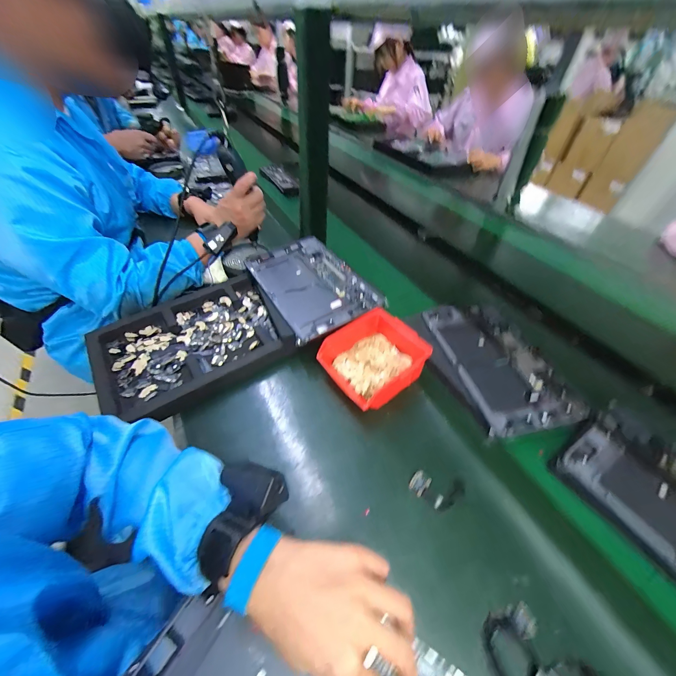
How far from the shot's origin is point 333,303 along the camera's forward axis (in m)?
0.51

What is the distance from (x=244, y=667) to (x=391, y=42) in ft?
6.60

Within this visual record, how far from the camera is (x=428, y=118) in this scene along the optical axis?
1497 millimetres

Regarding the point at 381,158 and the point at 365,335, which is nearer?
the point at 365,335

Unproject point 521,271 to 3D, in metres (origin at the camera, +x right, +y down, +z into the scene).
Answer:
(0.614, -0.222, 0.967)

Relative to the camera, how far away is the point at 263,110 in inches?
78.83

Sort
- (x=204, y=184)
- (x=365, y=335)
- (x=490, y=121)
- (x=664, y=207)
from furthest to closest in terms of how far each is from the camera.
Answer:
(x=664, y=207), (x=490, y=121), (x=204, y=184), (x=365, y=335)

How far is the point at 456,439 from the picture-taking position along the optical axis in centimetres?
39.4

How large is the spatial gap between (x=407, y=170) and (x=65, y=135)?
50.59 inches

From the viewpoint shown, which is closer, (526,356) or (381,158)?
(526,356)

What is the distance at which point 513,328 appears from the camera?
52.5 centimetres

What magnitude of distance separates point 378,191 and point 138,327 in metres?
1.51

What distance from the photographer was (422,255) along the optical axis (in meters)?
0.91

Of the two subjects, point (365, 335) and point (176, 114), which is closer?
point (365, 335)

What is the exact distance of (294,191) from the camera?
0.98m

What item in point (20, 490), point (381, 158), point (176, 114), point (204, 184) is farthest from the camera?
point (176, 114)

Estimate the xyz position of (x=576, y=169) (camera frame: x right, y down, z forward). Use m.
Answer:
(1.631, -1.154, 1.978)

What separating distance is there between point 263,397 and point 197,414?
0.10 metres

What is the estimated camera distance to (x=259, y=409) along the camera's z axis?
0.43 meters

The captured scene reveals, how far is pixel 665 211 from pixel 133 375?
2633mm

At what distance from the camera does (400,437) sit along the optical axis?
406 millimetres

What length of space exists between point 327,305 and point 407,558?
365 millimetres

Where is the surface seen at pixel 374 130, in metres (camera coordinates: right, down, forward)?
(0.204, -1.153, 1.605)
